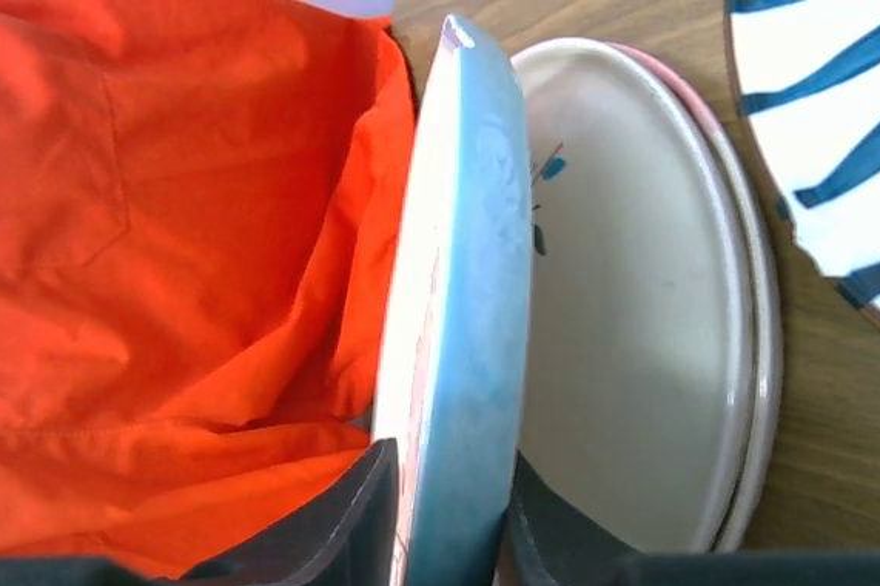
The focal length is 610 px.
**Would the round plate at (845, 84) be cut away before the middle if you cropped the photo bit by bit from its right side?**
yes

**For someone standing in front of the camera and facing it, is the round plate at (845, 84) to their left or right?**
left

